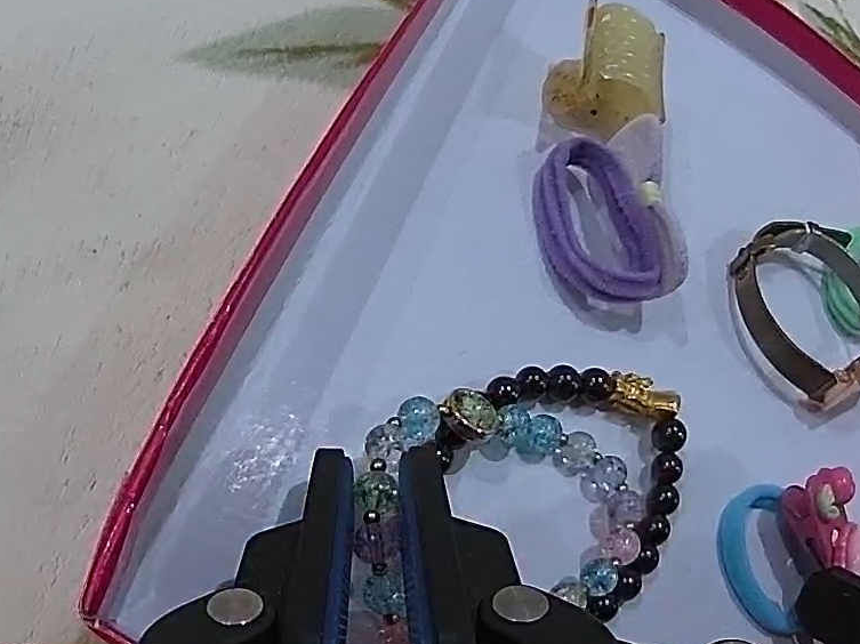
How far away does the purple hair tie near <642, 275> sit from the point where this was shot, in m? Along the camera's viewing axis, the purple hair tie near <642, 275> is 0.165 m out.
